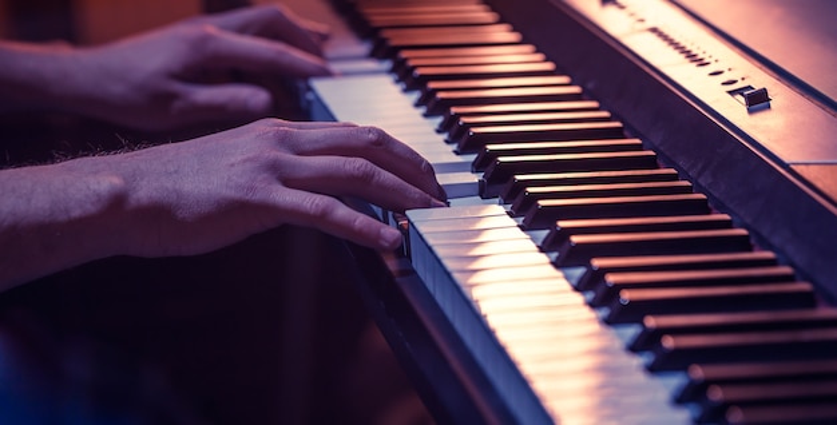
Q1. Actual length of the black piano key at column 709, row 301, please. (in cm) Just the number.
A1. 8.9

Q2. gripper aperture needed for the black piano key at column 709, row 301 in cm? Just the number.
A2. 1.0

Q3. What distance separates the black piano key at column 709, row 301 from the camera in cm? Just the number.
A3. 70.6

